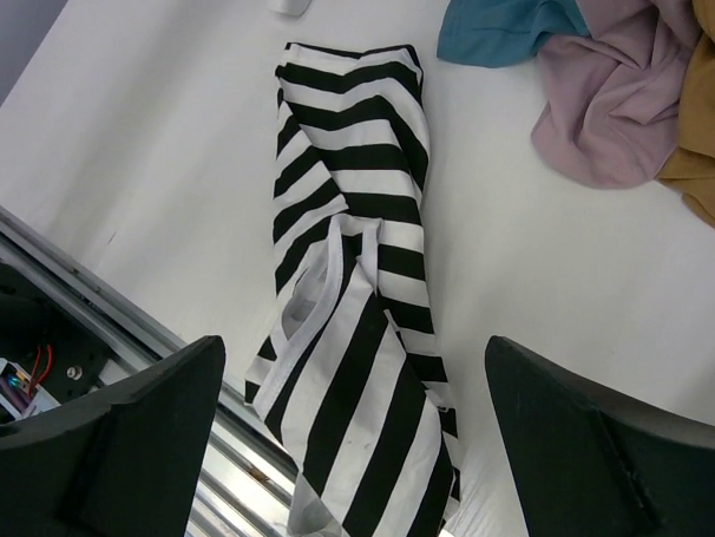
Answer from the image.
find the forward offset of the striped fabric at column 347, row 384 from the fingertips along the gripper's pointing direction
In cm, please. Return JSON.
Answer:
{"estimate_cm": 5.7}
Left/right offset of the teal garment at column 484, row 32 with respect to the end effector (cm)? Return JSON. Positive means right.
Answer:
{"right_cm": 11.4}
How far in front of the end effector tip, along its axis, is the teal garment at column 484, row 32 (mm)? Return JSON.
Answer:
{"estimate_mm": 350}
